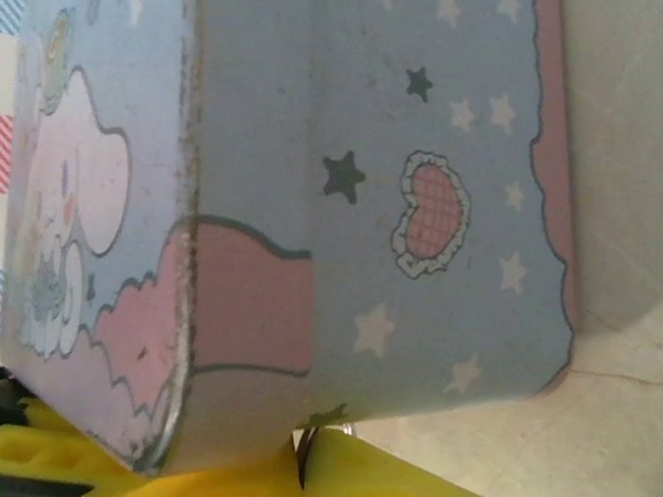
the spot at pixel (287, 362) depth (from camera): 63mm
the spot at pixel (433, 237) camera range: 79mm
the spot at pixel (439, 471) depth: 127mm
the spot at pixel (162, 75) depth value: 62mm
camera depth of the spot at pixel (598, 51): 102mm
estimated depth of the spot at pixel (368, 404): 76mm
